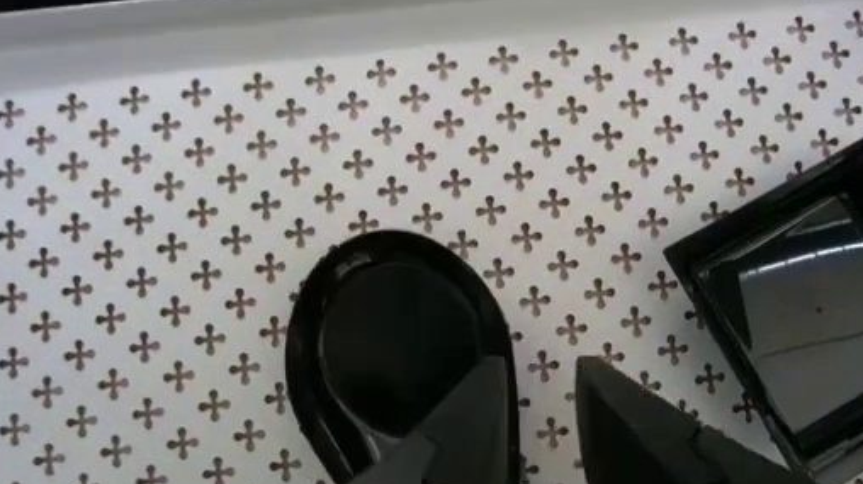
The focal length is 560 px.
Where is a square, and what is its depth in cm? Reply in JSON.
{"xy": [851, 321], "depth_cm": 13.3}
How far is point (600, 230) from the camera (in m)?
0.140
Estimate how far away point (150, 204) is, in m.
0.139
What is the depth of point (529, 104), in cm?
14.3
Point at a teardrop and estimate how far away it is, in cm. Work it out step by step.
Location: (391, 357)
Edge pixels: (290, 398), (478, 276)
Apparent size = √((478 - 290)² + (398 - 276)²) = 224 px
Actual size ≈ 5.2 cm
Distance = focal length · actual size / apparent size = 560 · 5.2 / 224 = 13.0 cm
